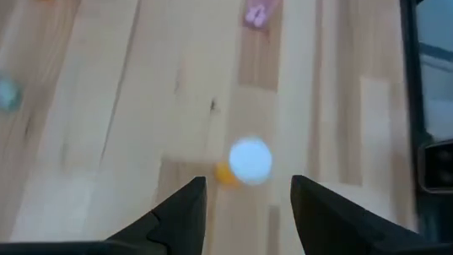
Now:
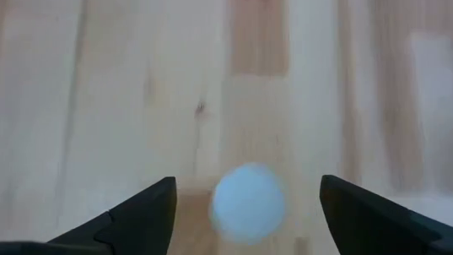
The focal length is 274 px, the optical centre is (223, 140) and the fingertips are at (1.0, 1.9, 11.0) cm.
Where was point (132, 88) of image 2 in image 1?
[165, 84]
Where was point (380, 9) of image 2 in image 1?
[343, 56]
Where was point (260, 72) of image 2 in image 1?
[257, 85]
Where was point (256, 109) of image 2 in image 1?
[252, 112]
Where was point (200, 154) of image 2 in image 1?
[209, 139]
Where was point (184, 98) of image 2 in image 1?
[201, 97]
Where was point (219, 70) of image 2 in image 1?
[229, 80]
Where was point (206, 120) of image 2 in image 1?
[216, 115]
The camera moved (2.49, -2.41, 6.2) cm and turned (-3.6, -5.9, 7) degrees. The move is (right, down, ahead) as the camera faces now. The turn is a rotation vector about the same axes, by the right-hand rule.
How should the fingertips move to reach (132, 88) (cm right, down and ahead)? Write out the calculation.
Same point in image 1: (165, 84)
Lens distortion: small
Corrected for the turn = (165, 84) rotated by (3.6, 5.9, -7) degrees = (186, 73)
Disparity in x = 186 - 132 = 54 px
Pixels from centre = 186 - 223 = -37 px
Depth = (focal length · move right - pixels from centre · move ahead) / disparity = (274 · 2.49 - (-37) · 6.2) / 54 = (682.26 - (-229.4)) / 54 = 911.66 / 54 = 16.9 cm
Right of the camera = (x - centre x) · depth / focal length = (132 - 223) · 16.9 / 274 = -5.6 cm
Down from the camera = (y - centre y) · depth / focal length = (88 - 140) · 16.9 / 274 = -3.2 cm
Offset = (right, down, depth) - fingertips = (-5.6, -3.2, 16.9) - (1.0, 1.9, 11.0) = (-6.6, -5.1, 5.9) cm
Between the fingers? no
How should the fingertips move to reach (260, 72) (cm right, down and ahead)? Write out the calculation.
Same point in image 1: (257, 85)
Lens distortion: small
Corrected for the turn = (257, 85) rotated by (3.6, 5.9, -7) degrees = (278, 60)
Disparity in x = 278 - 260 = 18 px
Pixels from centre = 278 - 223 = 55 px
Depth = (focal length · move right - pixels from centre · move ahead) / disparity = (274 · 2.49 - 55 · 6.2) / 18 = (682.26 - 341) / 18 = 341.26 / 18 = 19.0 cm
Right of the camera = (x - centre x) · depth / focal length = (260 - 223) · 19.0 / 274 = 2.6 cm
Down from the camera = (y - centre y) · depth / focal length = (72 - 140) · 19.0 / 274 = -4.7 cm
Offset = (right, down, depth) - fingertips = (2.6, -4.7, 19.0) - (1.0, 1.9, 11.0) = (1.6, -6.6, 8.0) cm
Between the fingers? no
